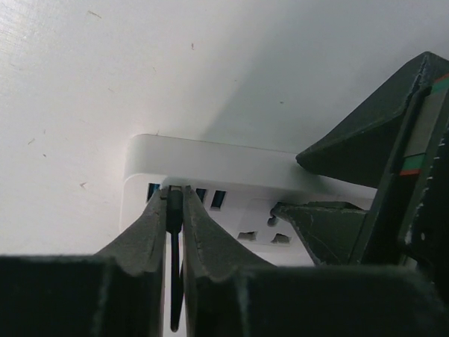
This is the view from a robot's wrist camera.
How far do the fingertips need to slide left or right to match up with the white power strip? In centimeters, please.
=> Right: 4.1 centimetres
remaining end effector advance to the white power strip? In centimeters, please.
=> 0.9 centimetres
